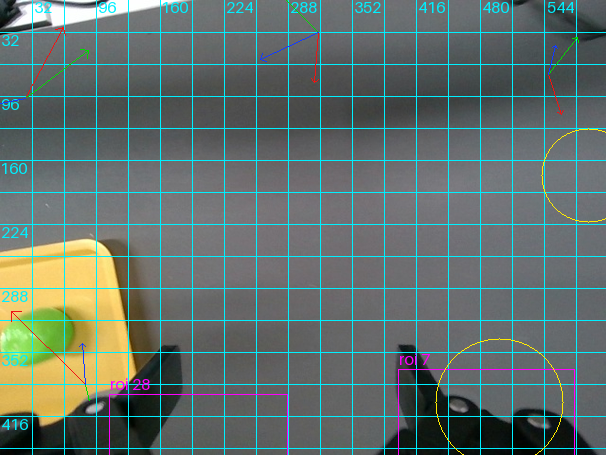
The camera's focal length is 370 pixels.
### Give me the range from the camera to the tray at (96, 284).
About 53.8 cm.

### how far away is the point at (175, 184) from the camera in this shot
About 51.6 cm.

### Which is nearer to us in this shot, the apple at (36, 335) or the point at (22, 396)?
The apple at (36, 335).

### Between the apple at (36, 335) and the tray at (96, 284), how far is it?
About 9.5 cm.

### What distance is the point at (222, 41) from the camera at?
About 49.3 cm.

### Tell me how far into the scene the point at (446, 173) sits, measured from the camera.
About 48.2 cm.

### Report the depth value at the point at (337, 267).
About 50.7 cm.

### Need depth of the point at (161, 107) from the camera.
About 50.8 cm.

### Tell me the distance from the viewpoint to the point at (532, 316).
About 49.0 cm.

